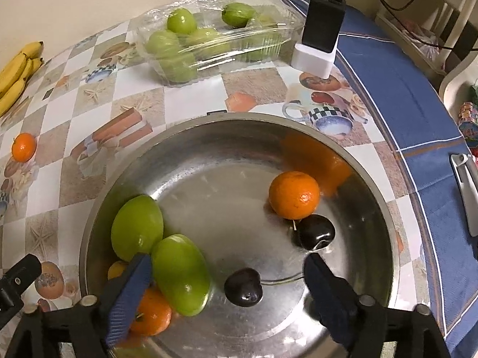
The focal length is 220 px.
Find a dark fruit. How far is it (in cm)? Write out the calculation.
Location: (243, 289)
Edges: (224, 291), (261, 284)
Size in pixels = √((261 − 224)² + (291 − 284)²) = 38 px
True size ≈ 2.5 cm
Distance from the camera = focal length × true size ÷ size in pixels = 220 × 2.5 ÷ 38 = 14.5 cm
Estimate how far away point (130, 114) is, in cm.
21.7
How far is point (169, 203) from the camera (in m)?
0.179
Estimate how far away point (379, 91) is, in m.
0.210
